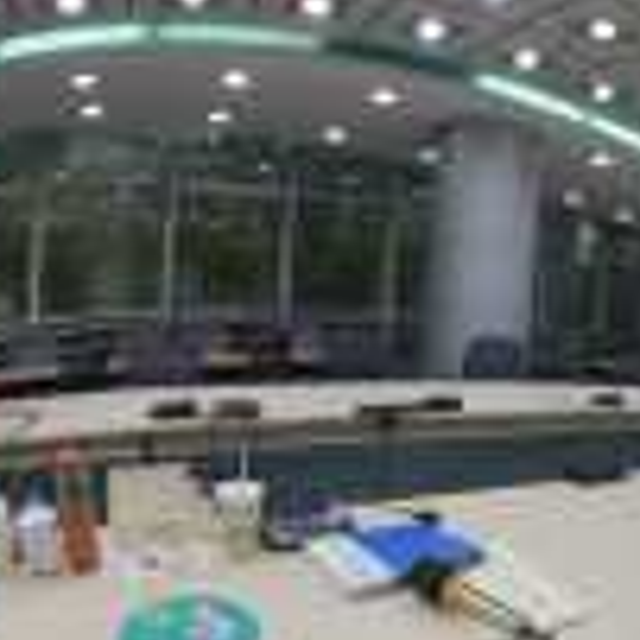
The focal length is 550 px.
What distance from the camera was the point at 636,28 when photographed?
2687mm

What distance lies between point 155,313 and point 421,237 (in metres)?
3.231

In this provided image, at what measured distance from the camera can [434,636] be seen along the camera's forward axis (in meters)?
0.713

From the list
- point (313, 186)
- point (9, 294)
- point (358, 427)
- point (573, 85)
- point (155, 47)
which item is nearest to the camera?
point (358, 427)

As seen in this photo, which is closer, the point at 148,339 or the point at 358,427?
the point at 358,427

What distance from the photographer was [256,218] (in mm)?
5947

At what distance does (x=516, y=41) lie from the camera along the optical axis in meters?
3.309

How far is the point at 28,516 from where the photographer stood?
86.5 cm

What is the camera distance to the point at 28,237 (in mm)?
4986

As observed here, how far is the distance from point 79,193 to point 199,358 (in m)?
3.071

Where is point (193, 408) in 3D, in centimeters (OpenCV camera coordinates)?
(-51.6, 33.5, 219.1)

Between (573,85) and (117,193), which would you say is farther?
(117,193)

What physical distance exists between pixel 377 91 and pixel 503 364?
8.199 ft

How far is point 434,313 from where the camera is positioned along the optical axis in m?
4.848

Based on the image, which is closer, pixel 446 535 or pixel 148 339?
pixel 446 535

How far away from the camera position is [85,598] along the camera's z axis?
79.9 centimetres

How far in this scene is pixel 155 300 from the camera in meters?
5.557

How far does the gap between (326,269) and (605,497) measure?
510.8cm

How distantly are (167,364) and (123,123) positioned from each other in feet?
9.998

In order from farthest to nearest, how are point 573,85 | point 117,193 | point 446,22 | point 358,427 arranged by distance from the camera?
point 117,193 → point 573,85 → point 446,22 → point 358,427

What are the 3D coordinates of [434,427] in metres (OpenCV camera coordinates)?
(0.513, 0.479, 2.435)

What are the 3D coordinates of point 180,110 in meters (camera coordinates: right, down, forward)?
(-1.334, -2.017, 4.809)

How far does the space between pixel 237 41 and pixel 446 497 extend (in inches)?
132.65
